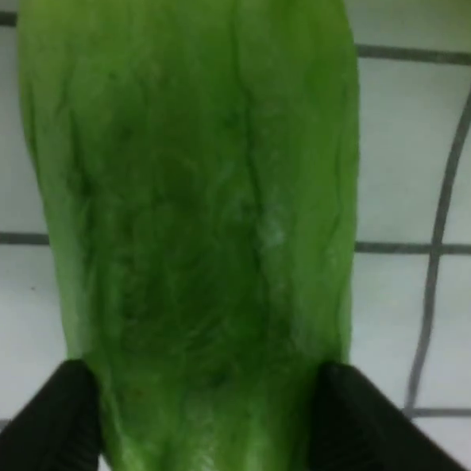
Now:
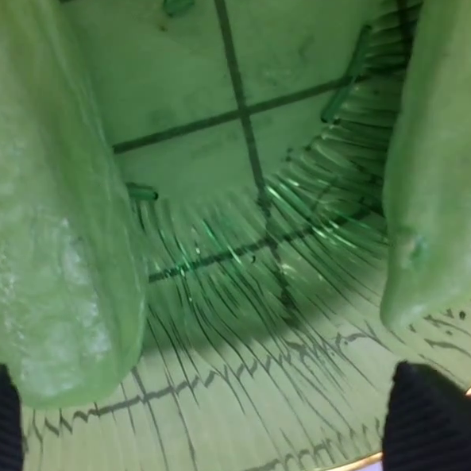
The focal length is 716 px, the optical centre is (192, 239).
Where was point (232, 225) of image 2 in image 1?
out of view
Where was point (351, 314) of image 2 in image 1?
out of view
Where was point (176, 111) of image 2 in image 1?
out of view
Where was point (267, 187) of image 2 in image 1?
out of view
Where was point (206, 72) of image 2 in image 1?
out of view
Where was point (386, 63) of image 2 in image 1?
out of view
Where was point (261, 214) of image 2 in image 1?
out of view
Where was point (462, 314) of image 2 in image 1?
out of view
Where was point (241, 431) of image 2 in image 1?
out of view
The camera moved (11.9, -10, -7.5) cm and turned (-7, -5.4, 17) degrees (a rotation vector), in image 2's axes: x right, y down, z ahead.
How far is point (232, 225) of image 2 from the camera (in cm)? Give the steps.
Match in image 1: out of view, so can't triangulate
Depth by eye ~ 20.6 cm
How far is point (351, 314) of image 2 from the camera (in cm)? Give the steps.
Match in image 1: out of view, so can't triangulate
Depth by eye ~ 21.6 cm
